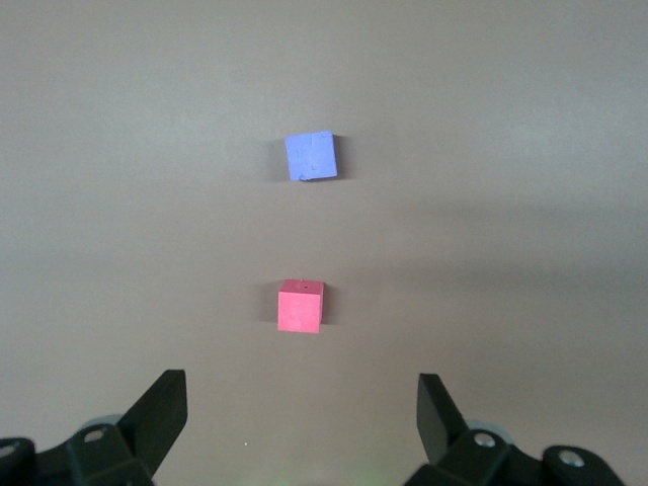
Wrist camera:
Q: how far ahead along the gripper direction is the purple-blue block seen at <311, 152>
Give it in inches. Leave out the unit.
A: 14.3
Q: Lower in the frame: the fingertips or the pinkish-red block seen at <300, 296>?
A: the fingertips
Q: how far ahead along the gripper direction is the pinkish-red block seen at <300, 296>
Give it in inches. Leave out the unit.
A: 15.3
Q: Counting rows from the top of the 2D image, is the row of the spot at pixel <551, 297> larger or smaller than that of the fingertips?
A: smaller
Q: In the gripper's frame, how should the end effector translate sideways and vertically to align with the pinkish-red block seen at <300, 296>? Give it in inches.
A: 1.1 left, then 1.6 down
